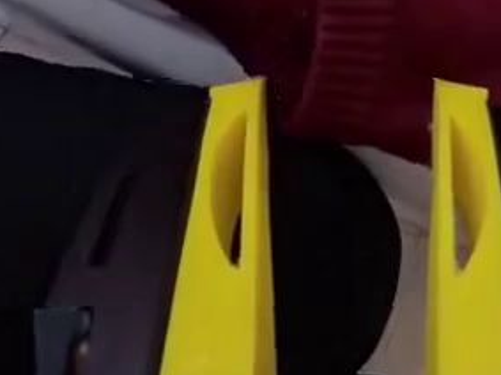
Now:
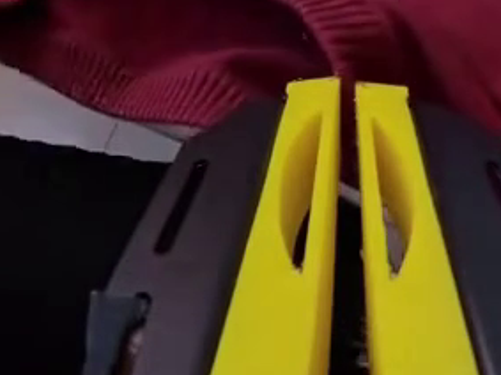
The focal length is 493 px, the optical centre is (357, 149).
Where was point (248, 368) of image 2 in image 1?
moved
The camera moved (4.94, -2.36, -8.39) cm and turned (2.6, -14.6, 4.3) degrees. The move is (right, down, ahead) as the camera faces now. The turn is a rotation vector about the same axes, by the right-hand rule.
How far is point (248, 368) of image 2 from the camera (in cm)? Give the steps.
In image 1: it moved, so can't triangulate
Estimated depth ≈ 6.4 cm
